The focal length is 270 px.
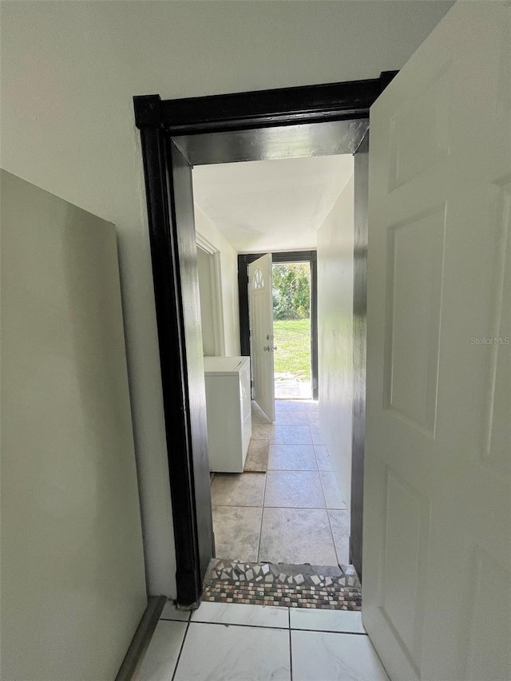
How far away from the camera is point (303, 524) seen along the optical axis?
179 cm

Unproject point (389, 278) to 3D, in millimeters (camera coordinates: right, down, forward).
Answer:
(413, -192, 846)

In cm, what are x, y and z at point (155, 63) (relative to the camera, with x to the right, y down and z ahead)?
(-34, -95, 94)

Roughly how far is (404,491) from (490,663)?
1.10 ft

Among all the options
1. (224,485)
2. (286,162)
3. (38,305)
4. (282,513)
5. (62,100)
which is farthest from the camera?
(224,485)

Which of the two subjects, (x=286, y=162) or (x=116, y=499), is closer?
(x=116, y=499)

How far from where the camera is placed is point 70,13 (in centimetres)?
92

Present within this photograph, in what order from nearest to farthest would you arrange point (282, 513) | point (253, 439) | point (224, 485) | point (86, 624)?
1. point (86, 624)
2. point (282, 513)
3. point (224, 485)
4. point (253, 439)

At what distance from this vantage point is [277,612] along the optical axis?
116 cm

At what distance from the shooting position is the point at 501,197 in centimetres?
52

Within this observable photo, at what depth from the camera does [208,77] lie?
0.93m

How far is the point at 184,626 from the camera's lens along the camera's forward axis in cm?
112

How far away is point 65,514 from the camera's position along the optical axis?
2.43 feet

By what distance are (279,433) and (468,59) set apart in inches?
122

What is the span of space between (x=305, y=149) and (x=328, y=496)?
219 cm

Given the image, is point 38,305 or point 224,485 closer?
point 38,305

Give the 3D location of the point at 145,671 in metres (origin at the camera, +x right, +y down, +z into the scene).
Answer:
(-0.39, 1.18, 0.98)

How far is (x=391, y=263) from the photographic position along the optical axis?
837mm

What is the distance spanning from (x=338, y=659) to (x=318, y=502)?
101cm

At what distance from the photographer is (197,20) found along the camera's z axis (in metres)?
0.90

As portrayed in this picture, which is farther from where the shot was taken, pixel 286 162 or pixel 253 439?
pixel 253 439

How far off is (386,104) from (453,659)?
4.78 ft

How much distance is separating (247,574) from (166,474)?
28.0 inches
